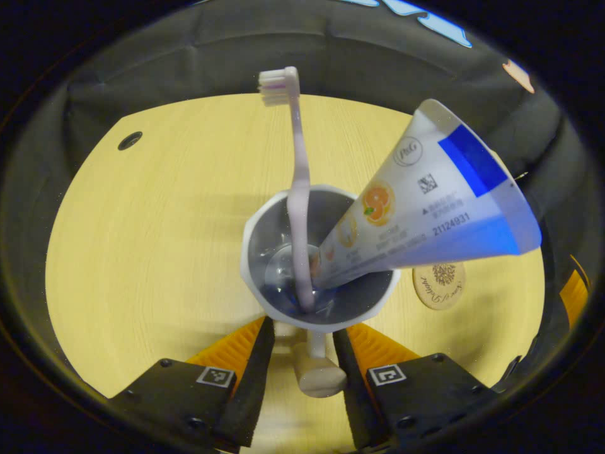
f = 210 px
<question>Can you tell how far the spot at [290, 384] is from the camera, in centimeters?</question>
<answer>14 centimetres</answer>
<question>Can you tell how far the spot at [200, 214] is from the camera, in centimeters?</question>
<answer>21 centimetres</answer>
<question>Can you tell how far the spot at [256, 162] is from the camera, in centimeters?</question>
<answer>24 centimetres</answer>
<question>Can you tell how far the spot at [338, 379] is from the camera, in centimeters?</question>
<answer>7 centimetres</answer>
